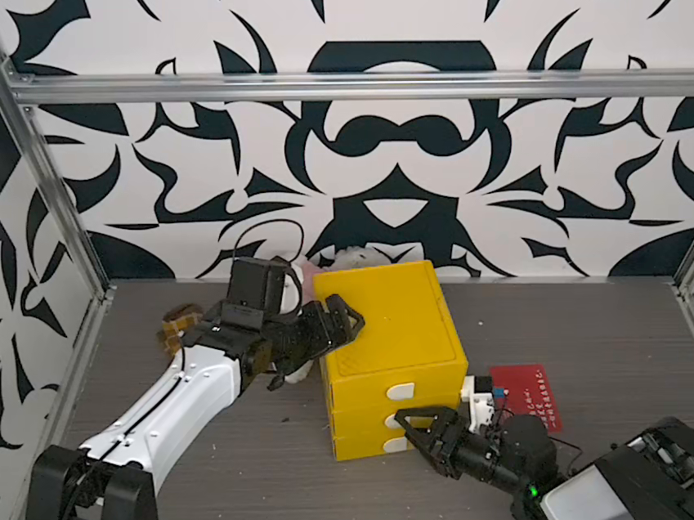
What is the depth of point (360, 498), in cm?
94.5
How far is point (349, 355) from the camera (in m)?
0.834
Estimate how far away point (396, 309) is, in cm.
88.5
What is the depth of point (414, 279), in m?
0.926
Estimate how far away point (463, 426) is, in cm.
83.7
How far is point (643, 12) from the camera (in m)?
0.880
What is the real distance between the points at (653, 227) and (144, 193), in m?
0.942
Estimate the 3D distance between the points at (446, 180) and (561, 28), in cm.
29.6
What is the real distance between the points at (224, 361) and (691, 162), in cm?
89.3
